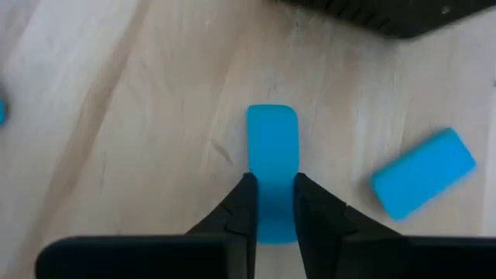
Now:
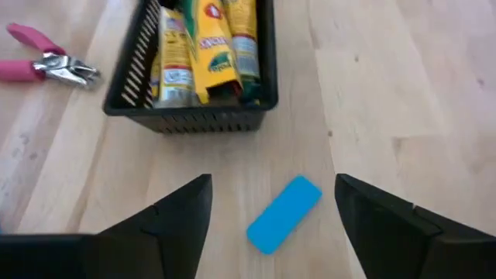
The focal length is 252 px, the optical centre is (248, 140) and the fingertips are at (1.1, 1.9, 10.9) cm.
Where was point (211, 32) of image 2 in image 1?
out of view
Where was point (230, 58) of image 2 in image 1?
out of view
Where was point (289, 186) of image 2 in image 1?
[435, 138]
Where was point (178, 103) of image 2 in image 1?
out of view
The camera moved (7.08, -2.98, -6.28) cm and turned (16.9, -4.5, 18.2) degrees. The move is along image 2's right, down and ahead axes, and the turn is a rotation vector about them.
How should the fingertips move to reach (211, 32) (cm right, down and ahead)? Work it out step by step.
Same point in image 1: out of view, so can't triangulate
Depth ≈ 17.6 cm
Right of the camera = (x − centre x) × depth ÷ focal length = (211 − 248) × 17.6 ÷ 252 = -2.6 cm
Down from the camera = (y − centre y) × depth ÷ focal length = (32 − 140) × 17.6 ÷ 252 = -7.5 cm
From the fingertips = (right, down, depth) − fingertips = (-2.6, -7.5, 17.6) − (1.1, 1.9, 10.9) = (-3.7, -9.4, 6.7) cm
Between the fingers? no
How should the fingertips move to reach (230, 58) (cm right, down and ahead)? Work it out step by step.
Same point in image 1: out of view, so can't triangulate
Depth ≈ 16.7 cm
Right of the camera = (x − centre x) × depth ÷ focal length = (230 − 248) × 16.7 ÷ 252 = -1.2 cm
Down from the camera = (y − centre y) × depth ÷ focal length = (58 − 140) × 16.7 ÷ 252 = -5.4 cm
From the fingertips = (right, down, depth) − fingertips = (-1.2, -5.4, 16.7) − (1.1, 1.9, 10.9) = (-2.3, -7.3, 5.8) cm
Between the fingers? no
